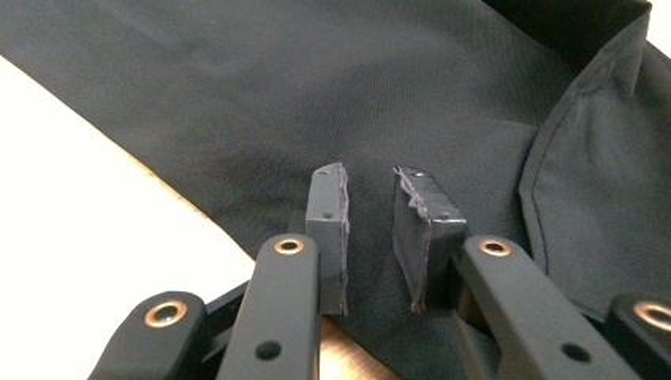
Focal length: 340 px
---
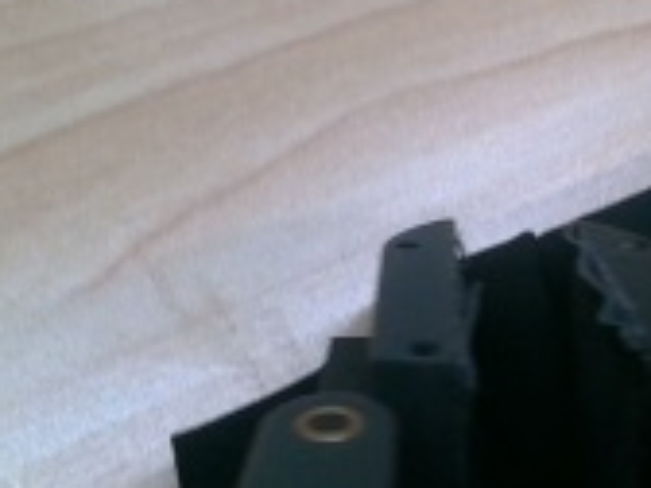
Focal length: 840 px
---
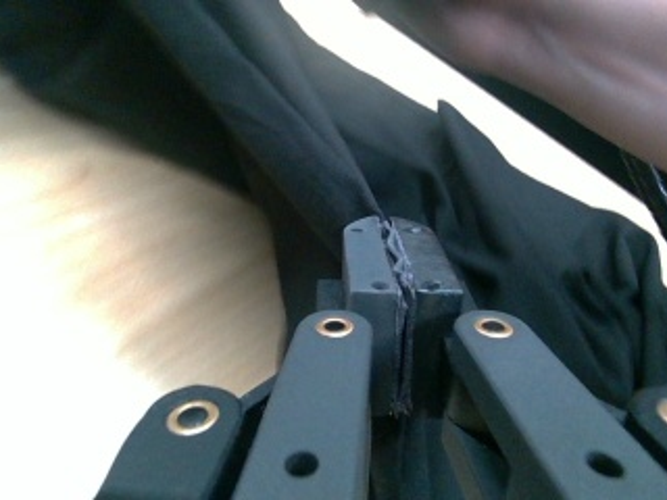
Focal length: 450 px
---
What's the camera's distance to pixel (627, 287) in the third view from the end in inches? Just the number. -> 6.2
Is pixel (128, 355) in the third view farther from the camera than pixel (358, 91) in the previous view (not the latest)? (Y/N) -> Y.
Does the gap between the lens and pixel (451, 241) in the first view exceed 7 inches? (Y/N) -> N.
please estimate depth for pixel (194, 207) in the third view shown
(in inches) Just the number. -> 10.1
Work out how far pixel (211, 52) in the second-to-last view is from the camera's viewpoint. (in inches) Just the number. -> 5.1
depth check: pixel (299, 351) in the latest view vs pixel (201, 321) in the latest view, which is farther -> pixel (201, 321) in the latest view
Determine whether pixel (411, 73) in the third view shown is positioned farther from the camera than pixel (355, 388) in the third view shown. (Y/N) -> Y.
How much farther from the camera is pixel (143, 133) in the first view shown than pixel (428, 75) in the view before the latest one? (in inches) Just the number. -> 1.1
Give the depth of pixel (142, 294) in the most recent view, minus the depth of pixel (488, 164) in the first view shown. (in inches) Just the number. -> 1.3
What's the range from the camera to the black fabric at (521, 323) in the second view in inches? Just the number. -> 3.9
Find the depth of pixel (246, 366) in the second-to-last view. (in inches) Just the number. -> 4.5
